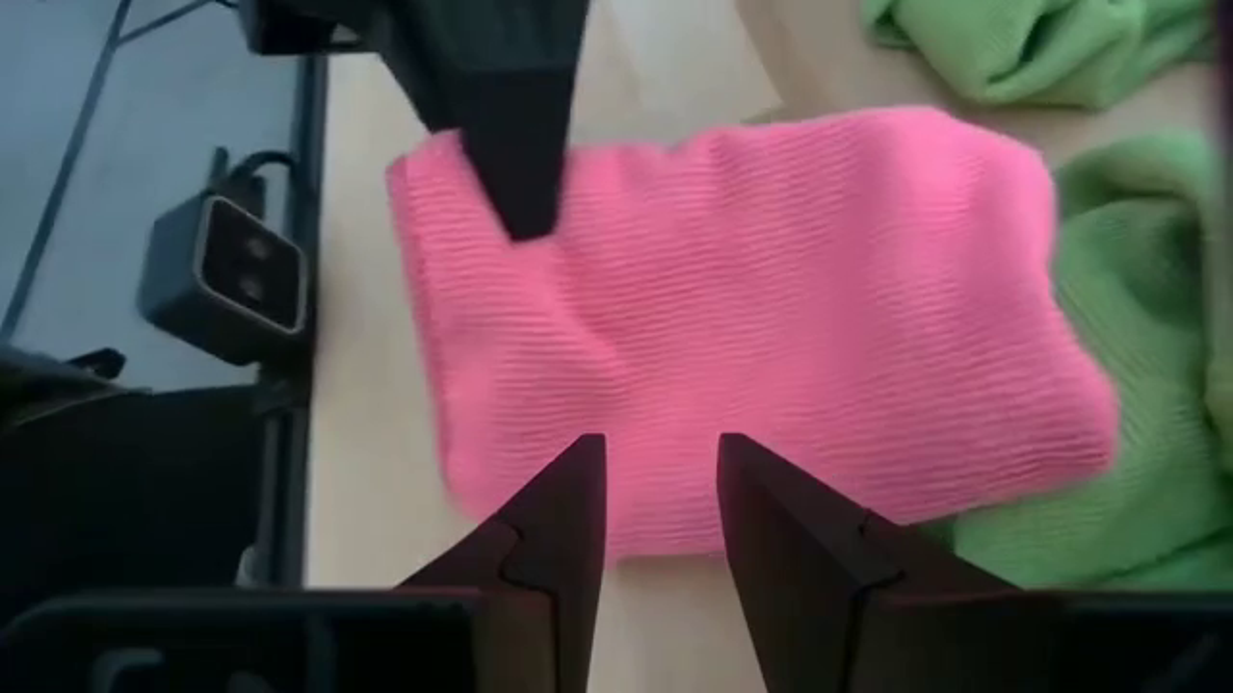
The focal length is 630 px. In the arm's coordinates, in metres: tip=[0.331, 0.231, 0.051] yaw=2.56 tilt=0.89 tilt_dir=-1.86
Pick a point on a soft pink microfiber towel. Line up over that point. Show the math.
Soft pink microfiber towel: at (771, 318)
Going straight down, the gripper lands at: (700, 489)
Error right in the picture ≈ 0.019 m
Error up in the picture ≈ 0.033 m
Picture right, in the arm's axes = (cos(yaw), sin(yaw)) = (cos(2.56), sin(2.56)) = (-0.836, 0.549)
Picture up, in the arm's axes = (-sin(yaw), cos(yaw)) = (-0.549, -0.836)
Move = error right * picture right + error up * picture up = 0.019 * (-0.836, 0.549) + 0.033 * (-0.549, -0.836) = (-0.034, -0.017) m
New position = tip + move = (0.331, 0.231) + (-0.034, -0.017) = (0.297, 0.214) m
Length of the move = sqrt((-0.034)^2 + (-0.017)^2) = 0.038 m
Lined up before the move (within 0.02 m)? 0.038 >= 0.02, so no
